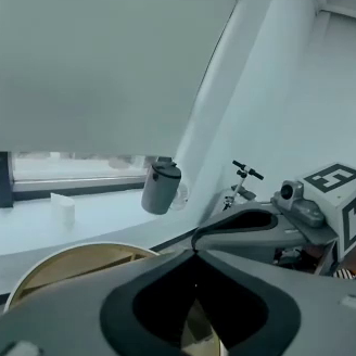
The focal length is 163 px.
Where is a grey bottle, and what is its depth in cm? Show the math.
Location: (160, 185)
Endpoints: (146, 183), (176, 190)
Apparent size = sqrt((176 - 146)**2 + (190 - 183)**2) = 31 px
Actual size ~ 18.1 cm
Distance from the camera = focal length * actual size / apparent size = 163 * 18.1 / 31 = 95.2 cm
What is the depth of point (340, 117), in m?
1.34
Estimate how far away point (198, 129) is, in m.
1.01
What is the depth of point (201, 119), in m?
0.99
